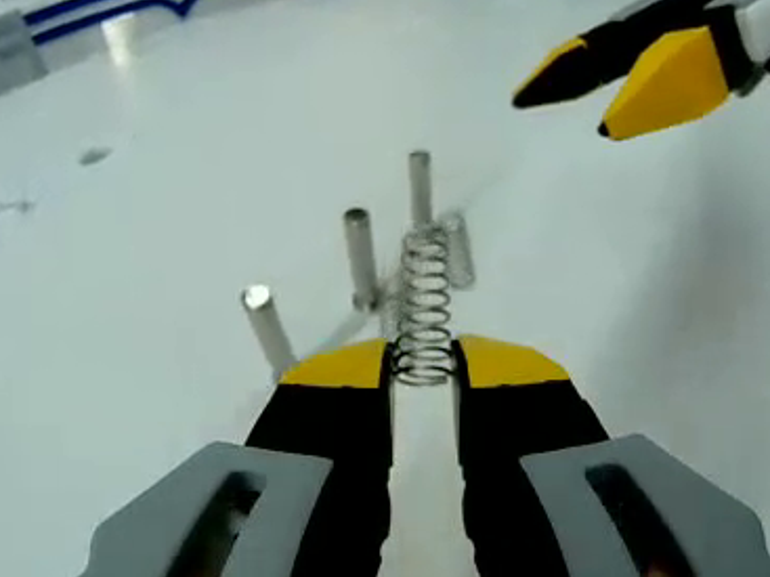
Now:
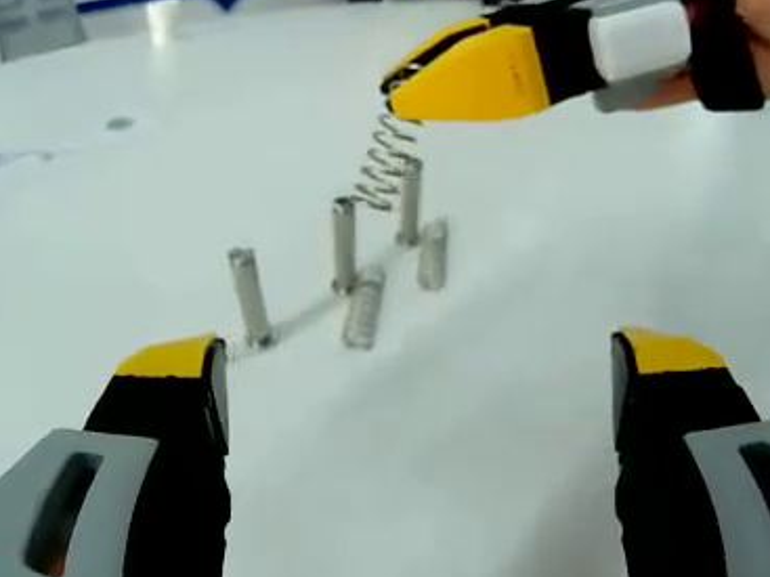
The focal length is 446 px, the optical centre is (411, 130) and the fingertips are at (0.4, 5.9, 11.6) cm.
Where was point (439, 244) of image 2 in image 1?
[459, 237]
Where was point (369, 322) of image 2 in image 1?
[401, 335]
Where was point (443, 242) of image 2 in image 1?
[462, 234]
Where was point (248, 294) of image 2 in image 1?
[270, 336]
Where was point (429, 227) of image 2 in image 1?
[443, 220]
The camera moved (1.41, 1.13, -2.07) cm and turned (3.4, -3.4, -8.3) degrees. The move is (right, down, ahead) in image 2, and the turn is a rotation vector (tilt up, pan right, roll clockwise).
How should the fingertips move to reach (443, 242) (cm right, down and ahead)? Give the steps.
In image 1: (462, 234)
Lens distortion: small
Corrected for the turn = (462, 234) rotated by (-3.4, 3.4, 8.3) degrees = (472, 272)
Shift in y = 272 − 242 = 30 px
Pixels from centre = 272 − 130 = 142 px
Depth = (focal length × move down − pixels from centre × move ahead) / shift = (446 × 1.13 − 142 × (-2.07)) / 30 = (503.98 − (-293.94)) / 30 = 797.92 / 30 = 26.6 cm
Right of the camera ≈ 2.0 cm
Down from the camera ≈ 6.9 cm
Offset = (right, down, depth) − fingertips = (2.0, 6.9, 26.6) − (0.4, 5.9, 11.6) = (1.6, 1.0, 15.0) cm
If I closed now, would that point be between the fingertips? no
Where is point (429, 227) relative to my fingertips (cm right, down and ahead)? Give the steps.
In image 1: (443, 220)
Lens distortion: small
Corrected for the turn = (443, 220) rotated by (-3.4, 3.4, 8.3) degrees = (455, 254)
Shift in y = 254 − 227 = 27 px
Pixels from centre = 254 − 130 = 124 px
Depth = (focal length × move down − pixels from centre × move ahead) / shift = (446 × 1.13 − 124 × (-2.07)) / 27 = (503.98 − (-256.68)) / 27 = 760.66 / 27 = 28.2 cm
Right of the camera ≈ 1.1 cm
Down from the camera ≈ 6.3 cm
Offset = (right, down, depth) − fingertips = (1.1, 6.3, 28.2) − (0.4, 5.9, 11.6) = (0.7, 0.4, 16.6) cm
If I closed now, would that point be between the fingertips? no
